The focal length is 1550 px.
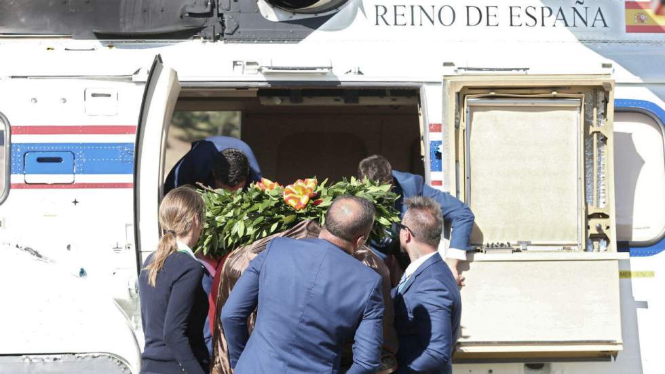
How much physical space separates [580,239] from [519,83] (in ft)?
3.55

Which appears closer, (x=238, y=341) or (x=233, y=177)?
(x=238, y=341)

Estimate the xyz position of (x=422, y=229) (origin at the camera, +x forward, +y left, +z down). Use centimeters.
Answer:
(734, -43, 20)

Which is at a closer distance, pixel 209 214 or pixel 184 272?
pixel 184 272

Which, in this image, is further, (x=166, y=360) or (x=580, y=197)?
(x=580, y=197)

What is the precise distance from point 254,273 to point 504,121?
3.76 m

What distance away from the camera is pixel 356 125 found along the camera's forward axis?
15.7 m

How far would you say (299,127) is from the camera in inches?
623

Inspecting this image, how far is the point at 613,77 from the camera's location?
10.3 m

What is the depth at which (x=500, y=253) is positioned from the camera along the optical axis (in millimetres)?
9703

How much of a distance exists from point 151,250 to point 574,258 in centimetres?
264

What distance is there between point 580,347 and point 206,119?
74.5ft

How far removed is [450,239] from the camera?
9586 millimetres

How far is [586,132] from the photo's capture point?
33.0 feet

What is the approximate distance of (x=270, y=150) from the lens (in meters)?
15.7

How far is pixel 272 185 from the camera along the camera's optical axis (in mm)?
9016

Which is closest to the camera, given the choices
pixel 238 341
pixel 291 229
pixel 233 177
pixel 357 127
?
pixel 238 341

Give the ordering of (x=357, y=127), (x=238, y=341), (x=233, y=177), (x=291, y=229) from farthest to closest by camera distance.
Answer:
(x=357, y=127), (x=233, y=177), (x=291, y=229), (x=238, y=341)

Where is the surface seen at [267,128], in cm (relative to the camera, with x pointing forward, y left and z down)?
(1580, 67, -60)

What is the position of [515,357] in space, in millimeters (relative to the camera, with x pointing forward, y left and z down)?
(9711, -1149, 1070)

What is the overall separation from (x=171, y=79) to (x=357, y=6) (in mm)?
1689

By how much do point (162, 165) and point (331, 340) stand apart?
3182mm

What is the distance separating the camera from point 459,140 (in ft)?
32.6
